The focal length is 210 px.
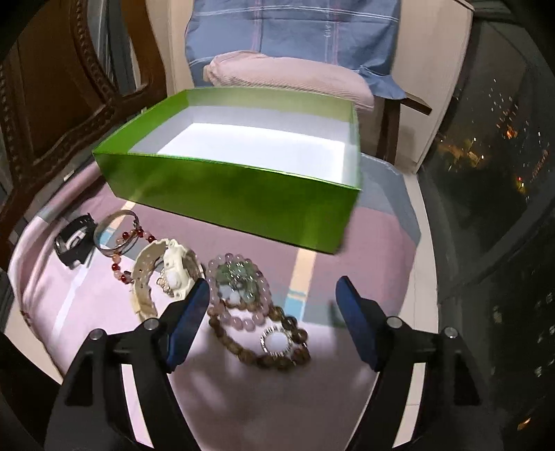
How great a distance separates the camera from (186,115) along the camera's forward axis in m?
0.32

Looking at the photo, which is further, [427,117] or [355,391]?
[427,117]

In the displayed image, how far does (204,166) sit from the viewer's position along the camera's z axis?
0.469 ft

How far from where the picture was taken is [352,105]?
244mm

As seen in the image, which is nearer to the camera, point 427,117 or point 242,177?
point 242,177

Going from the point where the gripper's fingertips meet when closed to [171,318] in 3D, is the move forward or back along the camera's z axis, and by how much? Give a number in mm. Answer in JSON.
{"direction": "back", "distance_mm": 53}

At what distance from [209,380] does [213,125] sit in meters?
0.35

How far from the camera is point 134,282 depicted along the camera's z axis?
0.14m

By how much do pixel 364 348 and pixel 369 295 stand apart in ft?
0.30

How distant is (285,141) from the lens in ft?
0.96

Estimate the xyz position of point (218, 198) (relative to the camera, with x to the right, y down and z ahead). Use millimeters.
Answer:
(-44, -22, 166)

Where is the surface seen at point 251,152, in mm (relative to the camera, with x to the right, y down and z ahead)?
(-30, -98, 275)

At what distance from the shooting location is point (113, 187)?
207 mm

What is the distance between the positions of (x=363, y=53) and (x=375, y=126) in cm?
40.0

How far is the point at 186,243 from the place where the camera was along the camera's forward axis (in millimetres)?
184

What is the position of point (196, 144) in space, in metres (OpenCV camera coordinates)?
(-0.116, -0.123, 0.292)

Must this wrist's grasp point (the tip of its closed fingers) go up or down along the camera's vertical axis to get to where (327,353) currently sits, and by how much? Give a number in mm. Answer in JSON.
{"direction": "down", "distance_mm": 53}

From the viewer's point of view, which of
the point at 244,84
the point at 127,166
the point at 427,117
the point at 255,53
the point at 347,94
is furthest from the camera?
the point at 427,117

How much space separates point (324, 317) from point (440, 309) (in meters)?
0.71

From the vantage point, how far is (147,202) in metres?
0.21

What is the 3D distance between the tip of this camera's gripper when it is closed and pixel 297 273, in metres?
0.04

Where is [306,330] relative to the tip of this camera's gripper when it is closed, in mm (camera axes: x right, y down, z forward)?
(22, 38, 10)

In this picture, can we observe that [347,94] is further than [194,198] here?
Yes

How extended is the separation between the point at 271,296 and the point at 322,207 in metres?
0.07

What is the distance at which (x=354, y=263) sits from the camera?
17.3 centimetres

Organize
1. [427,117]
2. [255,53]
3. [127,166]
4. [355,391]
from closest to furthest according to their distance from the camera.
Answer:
[355,391] < [127,166] < [255,53] < [427,117]

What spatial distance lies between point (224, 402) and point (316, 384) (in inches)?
2.48
